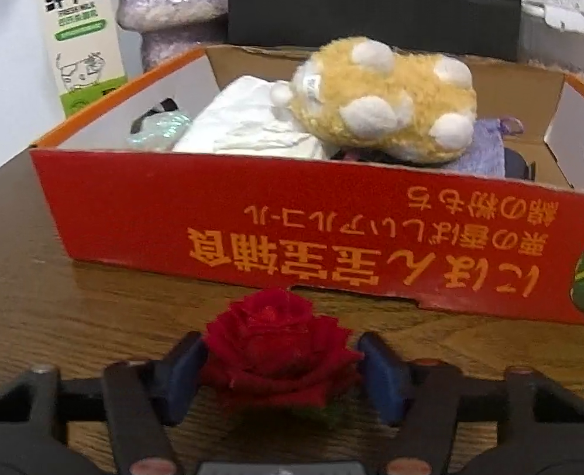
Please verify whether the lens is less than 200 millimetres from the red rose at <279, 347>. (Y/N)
Y.
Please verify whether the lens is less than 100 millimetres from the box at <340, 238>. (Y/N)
N.
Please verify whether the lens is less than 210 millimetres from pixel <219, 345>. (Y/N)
Y.
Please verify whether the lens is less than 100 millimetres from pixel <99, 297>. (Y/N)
N.
